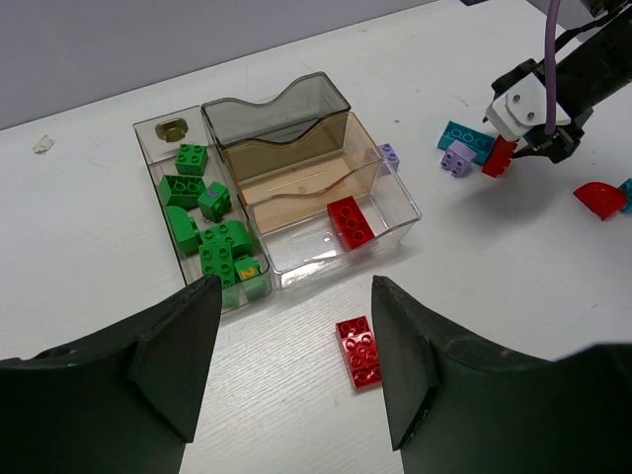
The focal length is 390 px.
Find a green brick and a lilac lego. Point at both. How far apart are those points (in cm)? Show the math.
Green brick: at (192, 158), depth ≈ 46.5 cm
Lilac lego: at (457, 158), depth ≈ 47.7 cm
Difference across the image ≈ 32.4 cm
Depth difference = 47.7 - 46.5 = 1.2 cm
Distance = √(difference across the image² + depth difference²) = √(32.4² + 1.2²) = 32.4 cm
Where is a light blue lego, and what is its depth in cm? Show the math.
Position in the image: (477, 140)
Edge pixels: (443, 133), (490, 152)
Size in the image = √((490 - 443)² + (152 - 133)²) = 51 px
Actual size ≈ 6.5 cm
Distance = focal length × actual size / size in the image = 390 × 6.5 / 51 = 49.7 cm
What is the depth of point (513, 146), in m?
0.475
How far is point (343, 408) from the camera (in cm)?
36.0
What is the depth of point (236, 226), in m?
0.415
